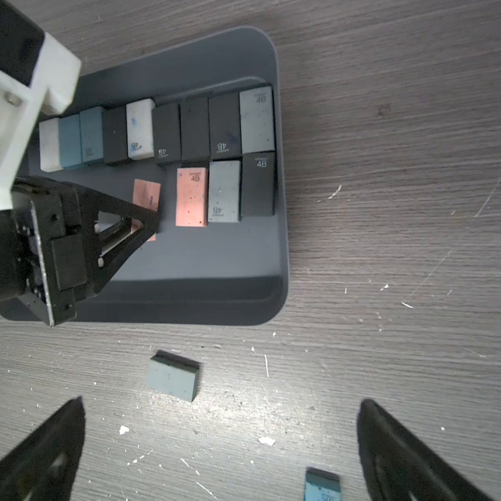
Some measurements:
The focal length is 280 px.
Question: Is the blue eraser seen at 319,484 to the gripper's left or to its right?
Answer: Right

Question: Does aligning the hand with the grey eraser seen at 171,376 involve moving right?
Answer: No

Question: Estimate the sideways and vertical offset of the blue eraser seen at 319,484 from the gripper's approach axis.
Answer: Right: 0.068 m, down: 0.150 m

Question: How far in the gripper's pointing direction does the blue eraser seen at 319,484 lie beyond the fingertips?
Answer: 0.053 m

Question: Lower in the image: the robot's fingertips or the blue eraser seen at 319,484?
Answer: The blue eraser seen at 319,484

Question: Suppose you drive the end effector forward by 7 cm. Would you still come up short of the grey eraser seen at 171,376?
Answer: Yes

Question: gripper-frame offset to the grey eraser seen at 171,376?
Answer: Left: 0.050 m, down: 0.111 m, forward: 0.110 m

